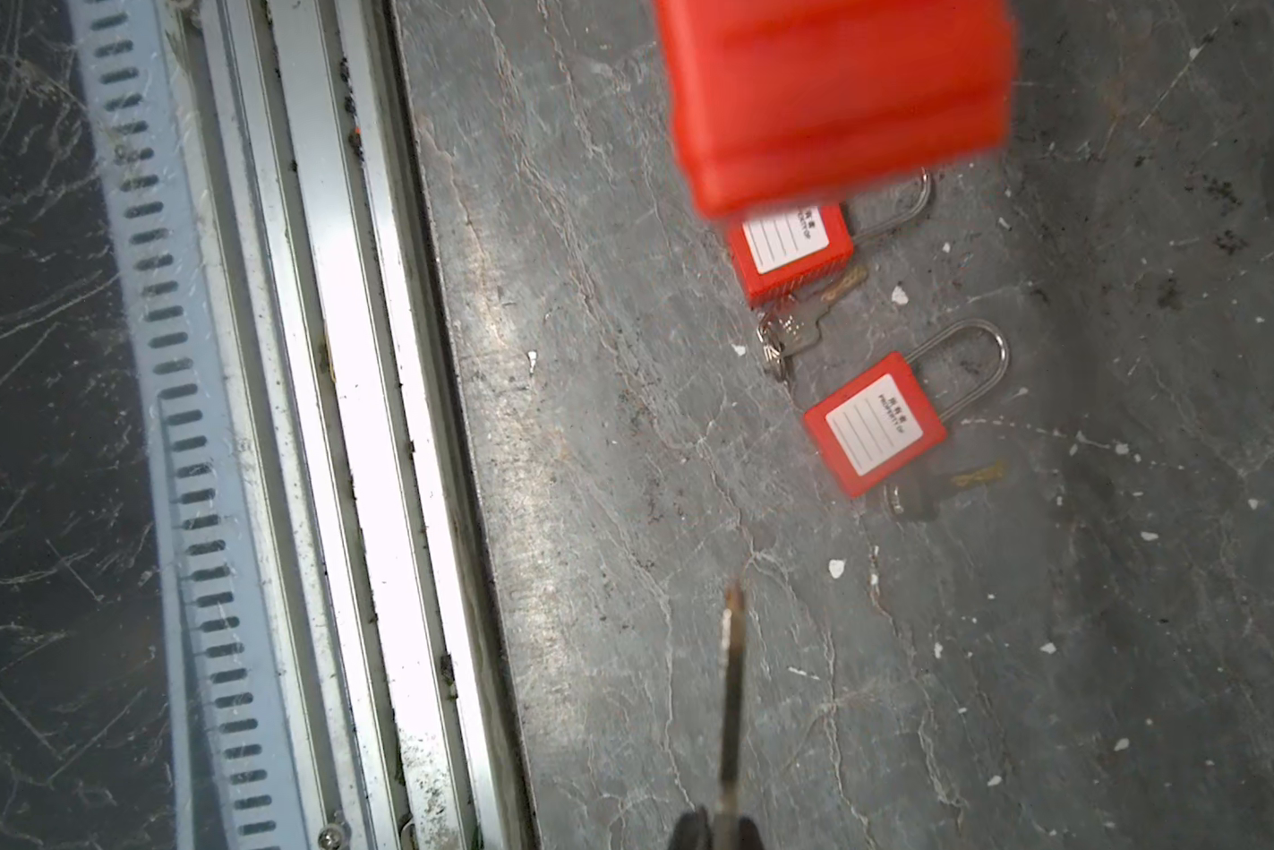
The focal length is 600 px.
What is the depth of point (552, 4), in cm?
26.0
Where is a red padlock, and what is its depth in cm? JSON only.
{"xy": [875, 426], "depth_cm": 24.2}
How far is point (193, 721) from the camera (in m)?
0.271
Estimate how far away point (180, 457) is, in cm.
26.8
